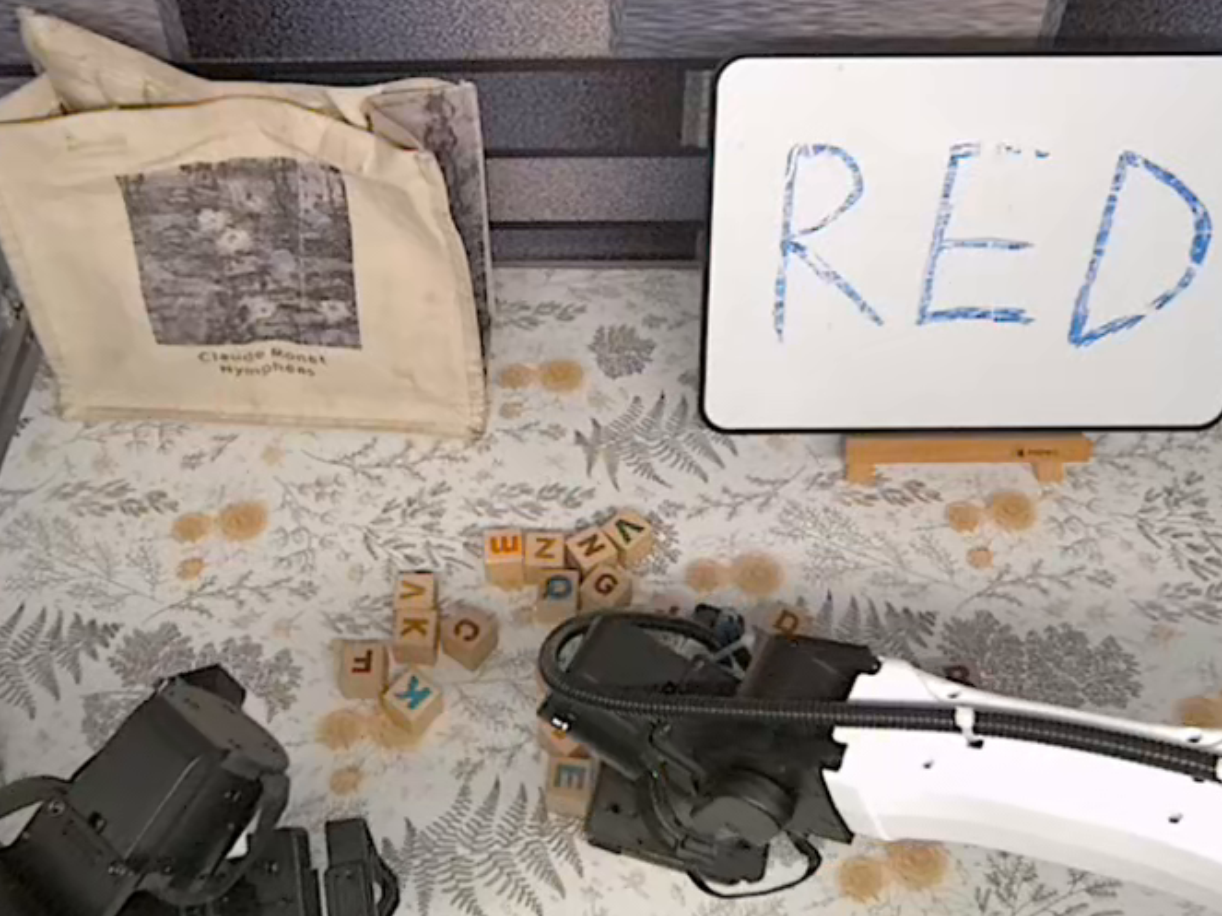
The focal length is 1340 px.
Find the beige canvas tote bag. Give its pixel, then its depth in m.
(174, 240), 1.008 m
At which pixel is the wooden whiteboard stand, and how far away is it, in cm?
(863, 456), 106.8 cm
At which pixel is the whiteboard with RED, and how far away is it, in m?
(1018, 238), 0.984 m
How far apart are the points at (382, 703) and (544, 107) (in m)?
0.52
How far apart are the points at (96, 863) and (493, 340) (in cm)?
73.3
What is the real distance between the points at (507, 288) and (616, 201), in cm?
12.8
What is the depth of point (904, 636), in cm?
100.0
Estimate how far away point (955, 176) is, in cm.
96.7
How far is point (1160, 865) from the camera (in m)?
0.49
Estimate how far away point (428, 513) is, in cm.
107.1
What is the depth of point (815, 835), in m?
0.58
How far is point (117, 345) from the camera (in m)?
1.06
